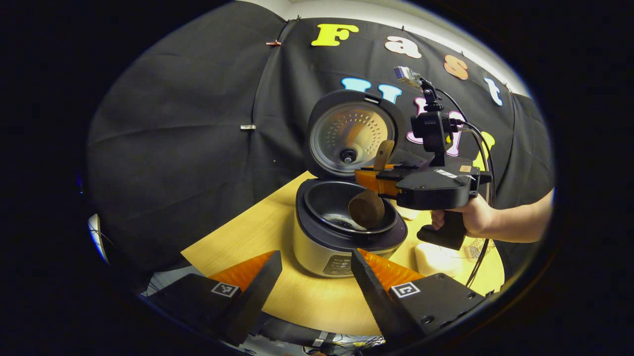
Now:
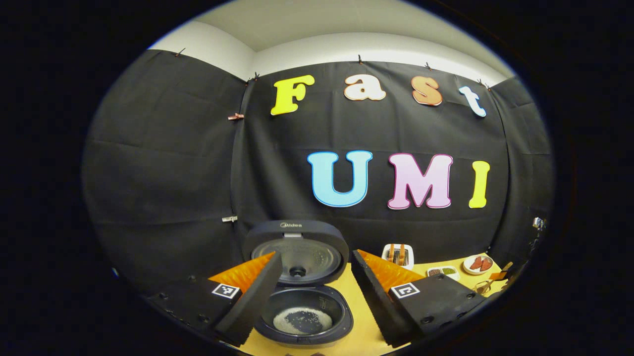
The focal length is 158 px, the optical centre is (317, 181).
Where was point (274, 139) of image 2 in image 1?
[310, 62]
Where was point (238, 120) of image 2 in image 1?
[275, 46]
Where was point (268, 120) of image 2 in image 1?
[307, 48]
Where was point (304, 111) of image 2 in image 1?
[345, 48]
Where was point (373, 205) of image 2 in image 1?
hidden
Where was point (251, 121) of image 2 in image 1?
[288, 48]
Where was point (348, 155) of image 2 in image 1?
[381, 86]
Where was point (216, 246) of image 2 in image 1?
[227, 158]
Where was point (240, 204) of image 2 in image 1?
[261, 114]
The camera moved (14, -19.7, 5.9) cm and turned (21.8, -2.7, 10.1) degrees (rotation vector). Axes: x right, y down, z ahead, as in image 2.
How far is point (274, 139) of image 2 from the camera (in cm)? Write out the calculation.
In image 1: (310, 62)
Lens distortion: too large to triangulate
Depth by eye: about 89.9 cm
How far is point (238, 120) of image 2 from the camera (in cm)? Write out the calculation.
In image 1: (275, 46)
Lens distortion: too large to triangulate
Depth by eye: about 93.4 cm
